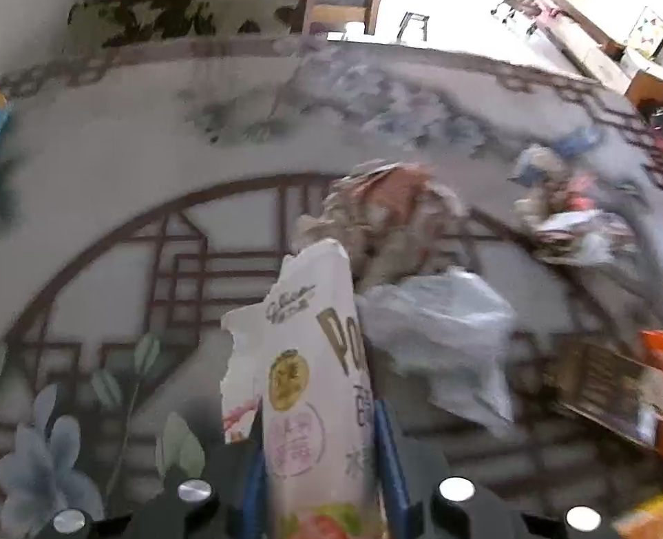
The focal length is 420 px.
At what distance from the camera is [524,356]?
9.06 inches

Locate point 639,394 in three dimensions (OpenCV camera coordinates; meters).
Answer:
(0.179, 0.068, 0.189)

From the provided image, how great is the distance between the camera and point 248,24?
52.7 centimetres

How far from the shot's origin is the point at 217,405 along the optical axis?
0.653 feet

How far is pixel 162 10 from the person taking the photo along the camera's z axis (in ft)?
1.680

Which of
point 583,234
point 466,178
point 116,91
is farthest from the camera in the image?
point 116,91

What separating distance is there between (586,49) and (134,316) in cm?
308.3

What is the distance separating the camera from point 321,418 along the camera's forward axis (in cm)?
9.9

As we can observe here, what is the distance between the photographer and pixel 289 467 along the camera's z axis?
0.315 ft

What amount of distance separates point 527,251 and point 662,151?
356mm

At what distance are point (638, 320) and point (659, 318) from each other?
0.093 feet

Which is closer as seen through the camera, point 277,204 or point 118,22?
point 277,204

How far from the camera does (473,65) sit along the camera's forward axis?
436mm

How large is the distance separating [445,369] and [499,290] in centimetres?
10.0

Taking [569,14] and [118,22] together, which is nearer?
[118,22]

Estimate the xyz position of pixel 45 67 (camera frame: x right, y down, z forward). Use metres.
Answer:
(-0.344, -0.255, 0.387)

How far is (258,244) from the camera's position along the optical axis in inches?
10.15

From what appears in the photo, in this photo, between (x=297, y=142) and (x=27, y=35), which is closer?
(x=297, y=142)

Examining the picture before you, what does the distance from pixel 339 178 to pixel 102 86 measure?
273 millimetres

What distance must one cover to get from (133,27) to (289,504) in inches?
25.97

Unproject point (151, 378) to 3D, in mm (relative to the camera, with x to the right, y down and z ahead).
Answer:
(-94, 56, 203)

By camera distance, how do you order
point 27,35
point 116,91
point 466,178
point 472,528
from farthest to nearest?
point 27,35 → point 116,91 → point 466,178 → point 472,528

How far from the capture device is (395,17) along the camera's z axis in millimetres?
2305
